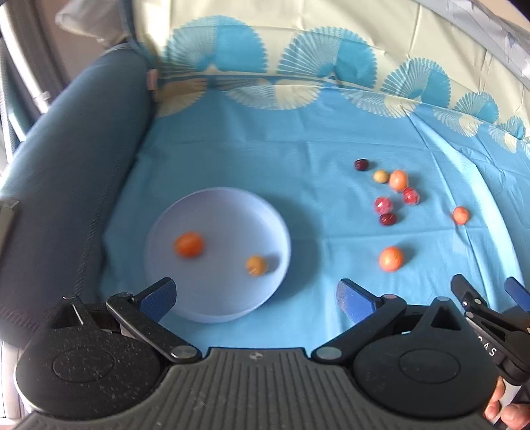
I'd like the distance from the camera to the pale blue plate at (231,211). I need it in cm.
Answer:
37
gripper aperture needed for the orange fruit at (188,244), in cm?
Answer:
4
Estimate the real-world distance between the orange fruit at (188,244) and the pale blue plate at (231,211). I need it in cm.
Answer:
9
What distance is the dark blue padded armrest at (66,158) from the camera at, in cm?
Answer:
28
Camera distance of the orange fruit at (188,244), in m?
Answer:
0.32
